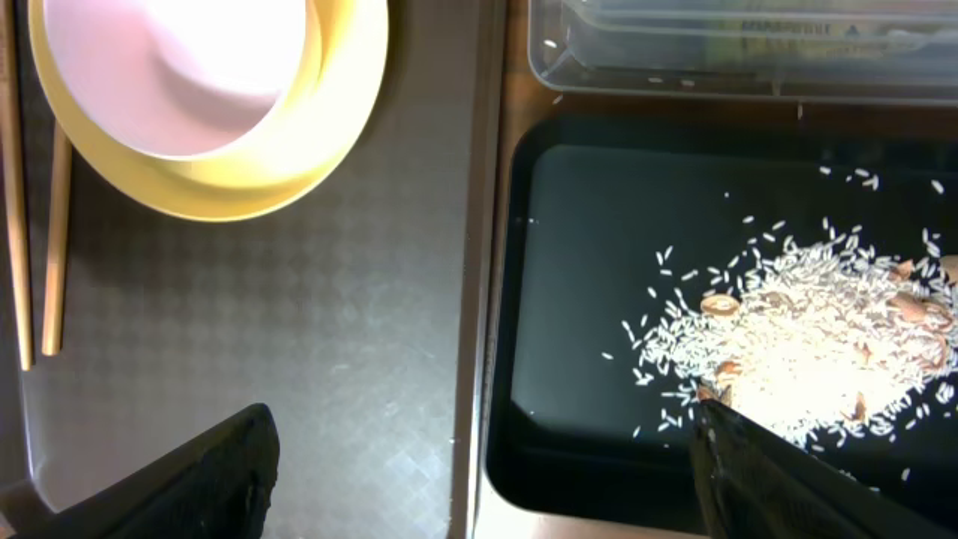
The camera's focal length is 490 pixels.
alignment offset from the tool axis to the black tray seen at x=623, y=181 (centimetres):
right: 7 and up: 1
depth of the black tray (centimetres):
24
